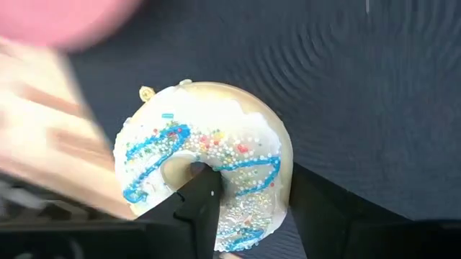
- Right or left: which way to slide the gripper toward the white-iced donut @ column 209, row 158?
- Left
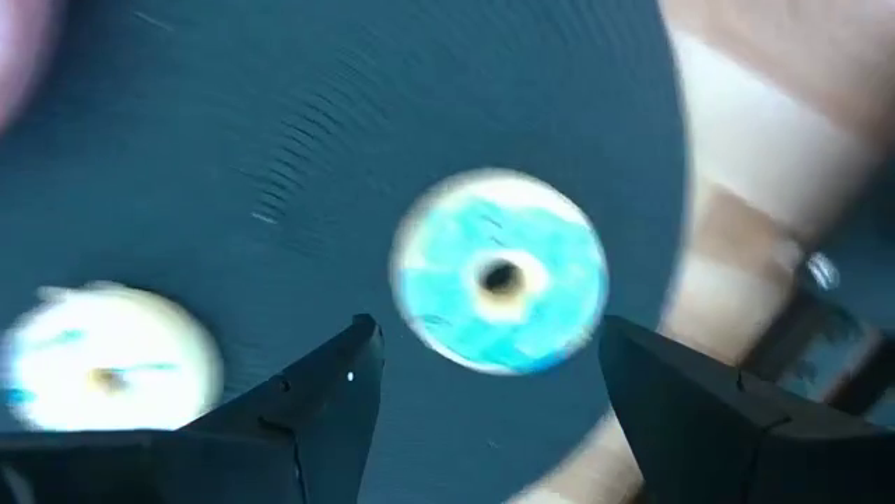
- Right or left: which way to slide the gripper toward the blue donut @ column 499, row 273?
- Right
